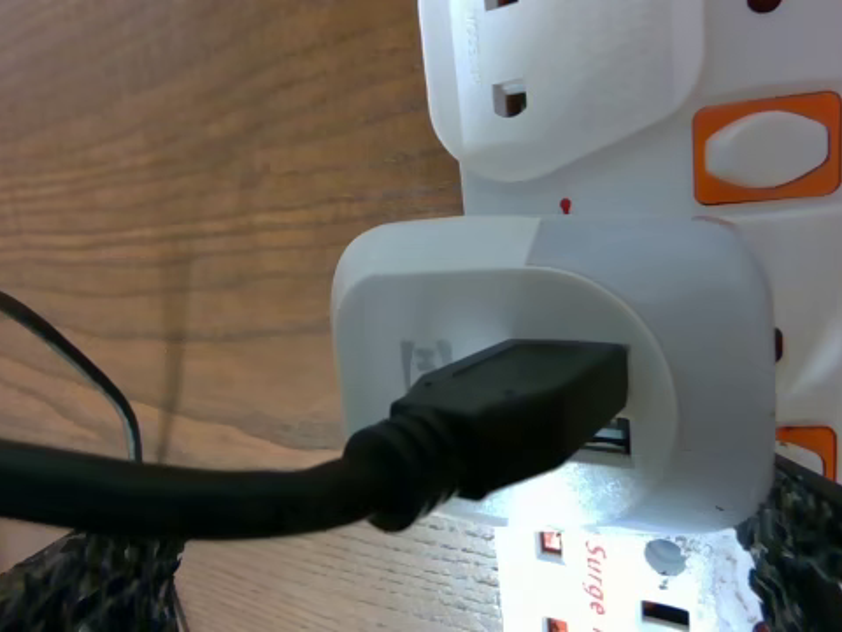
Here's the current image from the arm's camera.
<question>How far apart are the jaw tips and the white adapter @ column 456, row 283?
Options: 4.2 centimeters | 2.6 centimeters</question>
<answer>4.2 centimeters</answer>
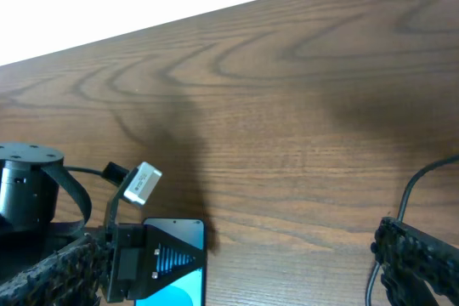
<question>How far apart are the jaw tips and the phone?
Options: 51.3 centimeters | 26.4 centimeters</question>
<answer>26.4 centimeters</answer>
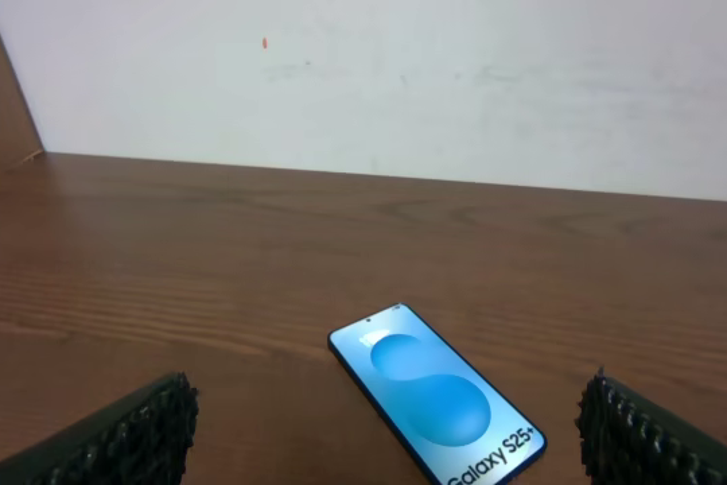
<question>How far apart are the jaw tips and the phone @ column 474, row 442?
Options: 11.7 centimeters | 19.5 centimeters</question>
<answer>19.5 centimeters</answer>
